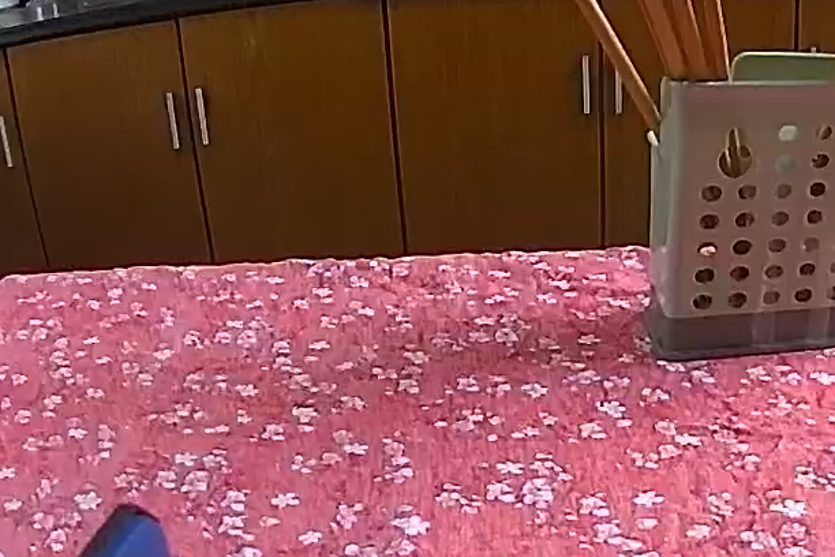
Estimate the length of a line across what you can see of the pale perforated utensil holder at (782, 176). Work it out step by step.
True size ≈ 15.3 cm
Edges: (784, 348), (791, 54)
Apparent size = √((791 - 784)² + (348 - 54)²) = 294 px
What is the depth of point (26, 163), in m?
1.445
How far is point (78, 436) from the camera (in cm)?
36.3
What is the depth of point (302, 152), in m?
1.491
